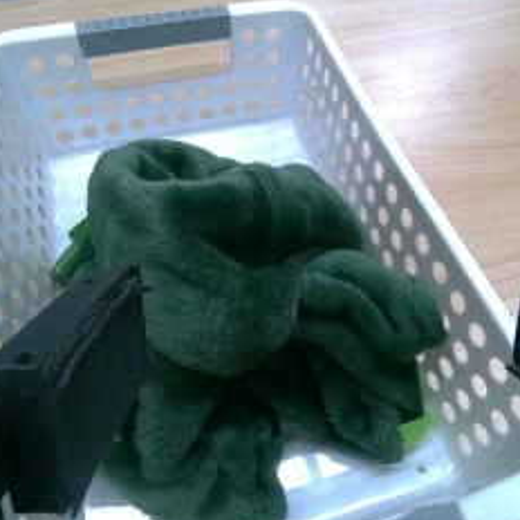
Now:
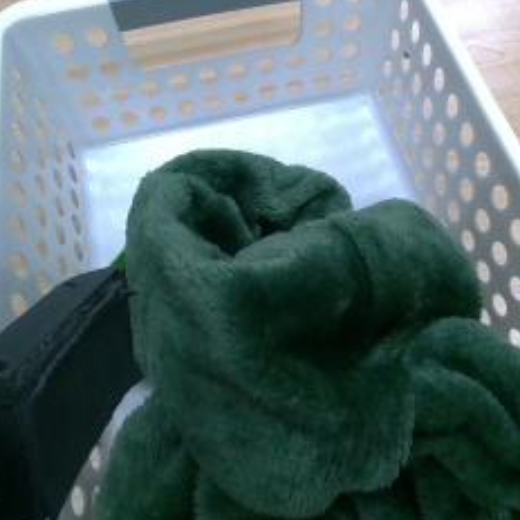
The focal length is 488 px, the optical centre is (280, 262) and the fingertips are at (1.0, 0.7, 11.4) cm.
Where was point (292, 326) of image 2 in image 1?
[208, 225]
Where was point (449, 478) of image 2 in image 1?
[344, 377]
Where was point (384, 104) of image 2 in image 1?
[302, 124]
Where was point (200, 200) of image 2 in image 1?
[146, 167]
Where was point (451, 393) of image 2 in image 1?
[331, 285]
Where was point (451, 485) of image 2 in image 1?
[347, 385]
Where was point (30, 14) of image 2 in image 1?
[12, 40]
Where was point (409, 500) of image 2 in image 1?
[316, 405]
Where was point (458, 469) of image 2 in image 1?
[347, 362]
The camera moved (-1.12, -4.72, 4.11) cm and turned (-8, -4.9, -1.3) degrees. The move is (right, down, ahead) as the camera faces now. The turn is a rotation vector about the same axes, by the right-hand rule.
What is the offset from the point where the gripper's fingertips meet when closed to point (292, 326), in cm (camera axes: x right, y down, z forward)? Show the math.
In image 1: (208, 225)
Lens distortion: small
Without the rotation = (208, 225) rotated by (8, 4.9, 1.3) degrees = (251, 155)
Disparity in y = 155 - 326 = -171 px
Pixels from centre = 155 - 262 = -107 px
Depth = (focal length * move down - pixels from centre * move ahead) / disparity = (488 * (-4.72) - (-107) * 4.11) / (-171) = (-2303.36 - (-439.77)) / (-171) = -1863.59 / (-171) = 10.9 cm
Right of the camera = (x - centre x) * depth / focal length = (292 - 280) * 10.9 / 488 = 0.3 cm
Down from the camera = (y - centre y) * depth / focal length = (326 - 262) * 10.9 / 488 = 1.4 cm
From the fingertips = (right, down, depth) - fingertips = (0.3, 1.4, 10.9) - (1.0, 0.7, 11.4) = (-0.7, 0.7, -0.5) cm
Between the fingers? yes
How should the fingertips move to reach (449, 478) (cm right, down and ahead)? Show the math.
In image 1: (344, 377)
Lens distortion: small
Without the rotation = (344, 377) rotated by (8, 4.9, 1.3) degrees = (383, 310)
Disparity in y = 310 - 478 = -168 px
Pixels from centre = 310 - 262 = 48 px
Depth = (focal length * move down - pixels from centre * move ahead) / disparity = (488 * (-4.72) - 48 * 4.11) / (-168) = (-2303.36 - 197.28) / (-168) = -2500.64 / (-168) = 14.9 cm
Right of the camera = (x - centre x) * depth / focal length = (449 - 280) * 14.9 / 488 = 5.2 cm
Down from the camera = (y - centre y) * depth / focal length = (478 - 262) * 14.9 / 488 = 6.6 cm
From the fingertips = (right, down, depth) - fingertips = (5.2, 6.6, 14.9) - (1.0, 0.7, 11.4) = (4.2, 5.9, 3.5) cm
Between the fingers? no
